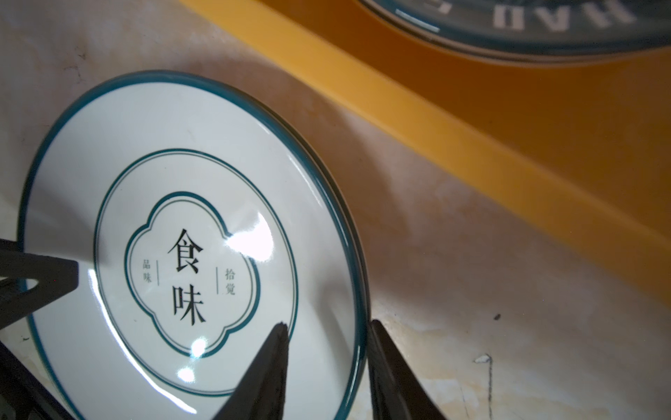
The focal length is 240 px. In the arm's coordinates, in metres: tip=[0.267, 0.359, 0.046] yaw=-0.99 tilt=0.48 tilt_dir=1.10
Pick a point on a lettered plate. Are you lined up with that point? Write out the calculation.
Lettered plate: pixel (178, 191)
Where the gripper would land: (330, 319)
Error right in the picture ≈ -0.081 m
Error up in the picture ≈ 0.053 m
Picture right, in the arm's axes = (cos(yaw), sin(yaw)) = (cos(-0.99), sin(-0.99)) = (0.549, -0.836)
Picture up, in the arm's axes = (-sin(yaw), cos(yaw)) = (0.836, 0.549)
Move = error right × picture right + error up × picture up = -0.081 × (0.549, -0.836) + 0.053 × (0.836, 0.549) = (0.000, 0.097) m
Goal = tip + move = (0.267, 0.359) + (0.000, 0.097) = (0.267, 0.456) m
Length of the move = √(0.000² + 0.097²) = 0.097 m
Lined up (within 0.02 m)? 0.097 ≥ 0.02, so no
